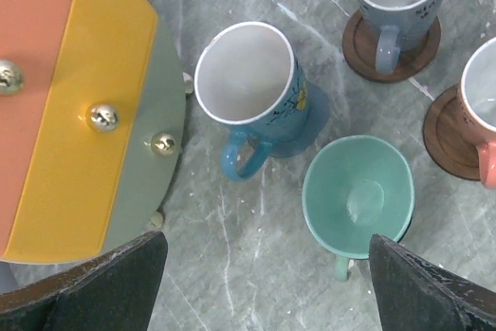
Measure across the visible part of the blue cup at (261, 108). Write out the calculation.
Physical size ≈ 13.2 cm
Edges: (223, 31), (285, 157)
Size in pixels = sqrt((285 - 223)^2 + (157 - 31)^2) = 140 px
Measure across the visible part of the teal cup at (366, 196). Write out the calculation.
Physical size ≈ 8.8 cm
Edges: (308, 227), (410, 173)
Size in pixels = sqrt((410 - 308)^2 + (227 - 173)^2) = 115 px
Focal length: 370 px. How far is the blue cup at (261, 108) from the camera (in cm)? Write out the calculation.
Depth = focal length * physical size / size in pixels = 370 * 13.2 / 140 = 34.9 cm
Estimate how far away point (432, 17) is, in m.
0.288
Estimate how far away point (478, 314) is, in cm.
7.5
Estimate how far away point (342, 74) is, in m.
0.368
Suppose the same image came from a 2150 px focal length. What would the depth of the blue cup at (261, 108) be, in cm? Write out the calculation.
Depth = focal length * physical size / size in pixels = 2150 * 13.2 / 140 = 202.7 cm
